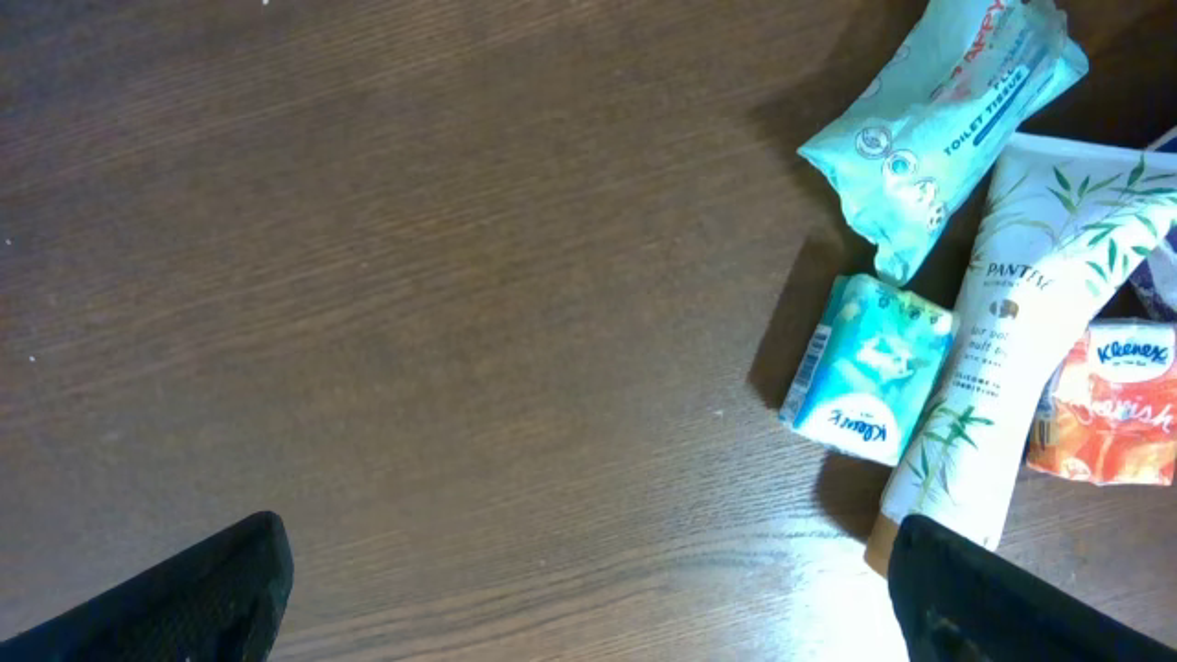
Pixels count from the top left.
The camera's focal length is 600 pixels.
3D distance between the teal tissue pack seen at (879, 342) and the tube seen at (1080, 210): 0.096 m.
